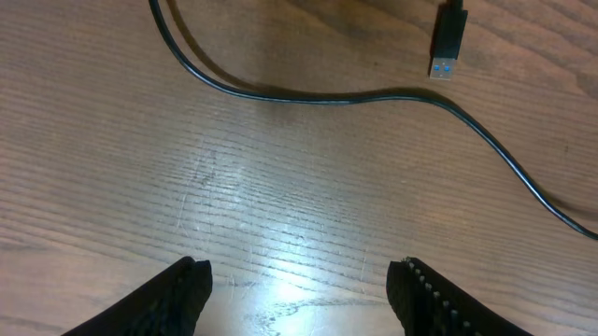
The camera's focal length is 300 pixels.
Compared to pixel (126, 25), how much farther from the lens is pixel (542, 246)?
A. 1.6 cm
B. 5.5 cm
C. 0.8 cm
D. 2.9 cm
B
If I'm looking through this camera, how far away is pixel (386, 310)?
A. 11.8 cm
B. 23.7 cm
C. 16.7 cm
B
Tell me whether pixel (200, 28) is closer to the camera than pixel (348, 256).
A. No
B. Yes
B
